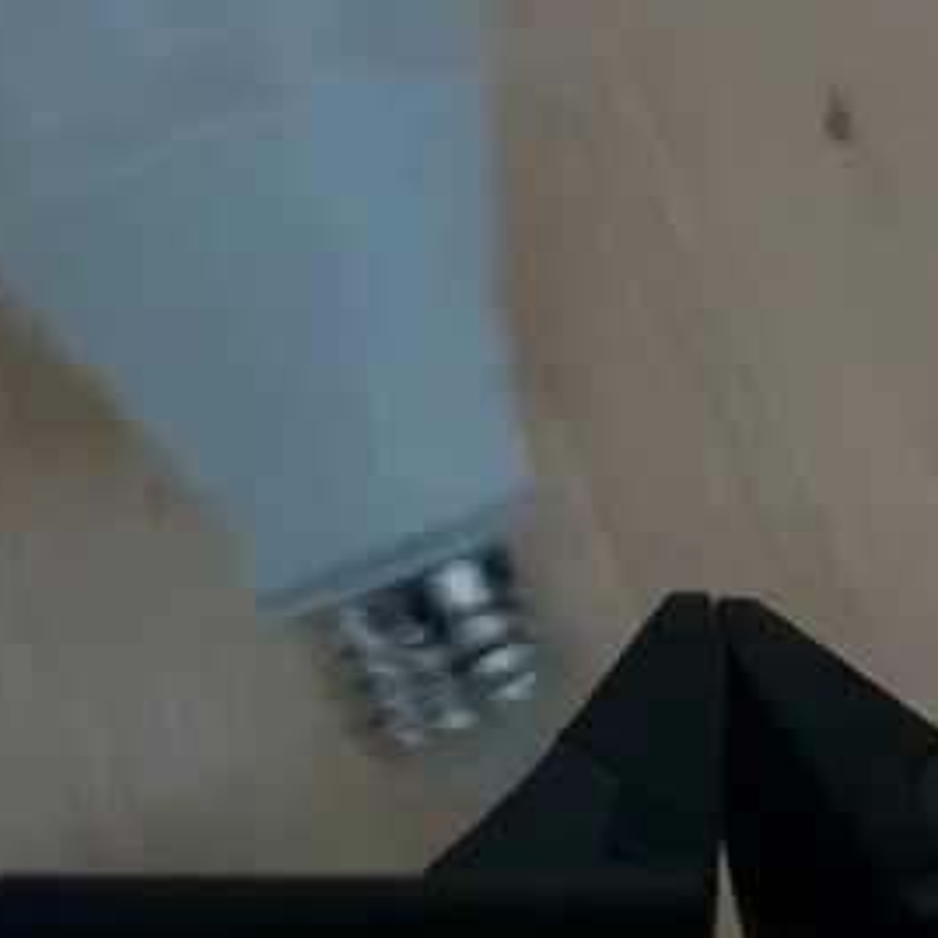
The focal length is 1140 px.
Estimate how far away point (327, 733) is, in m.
0.130
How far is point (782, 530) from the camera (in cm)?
14.8
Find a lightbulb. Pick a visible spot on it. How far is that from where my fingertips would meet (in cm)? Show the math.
Where the fingertips would meet: at (705, 632), depth ≈ 10.9 cm
Lightbulb: at (183, 33), depth ≈ 10.7 cm
Forward = object depth − fingertip depth = 10.7 − 10.9 = -0.2 cm
Right of the fingertips ≈ -4.9 cm
Down from the fingertips ≈ -5.7 cm
Distance = √(forward² + right² + down²) = √((-0.2)² + (-4.9)² + (-5.7)²) = 7.5 cm
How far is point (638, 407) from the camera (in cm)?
15.0
